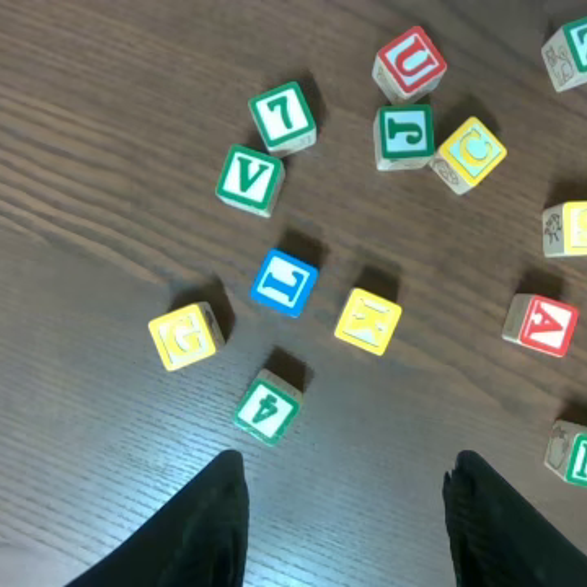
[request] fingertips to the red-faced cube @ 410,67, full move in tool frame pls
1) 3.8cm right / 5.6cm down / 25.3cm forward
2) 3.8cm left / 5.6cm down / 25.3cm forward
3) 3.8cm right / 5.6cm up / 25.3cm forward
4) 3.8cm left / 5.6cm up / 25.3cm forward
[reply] 3) 3.8cm right / 5.6cm up / 25.3cm forward
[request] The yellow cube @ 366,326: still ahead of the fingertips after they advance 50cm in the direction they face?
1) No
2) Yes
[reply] 1) No
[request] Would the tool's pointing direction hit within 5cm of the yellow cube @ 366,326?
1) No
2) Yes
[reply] 1) No
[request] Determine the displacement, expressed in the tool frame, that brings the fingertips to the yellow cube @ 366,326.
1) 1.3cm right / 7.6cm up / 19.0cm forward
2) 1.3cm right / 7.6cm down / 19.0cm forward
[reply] 2) 1.3cm right / 7.6cm down / 19.0cm forward
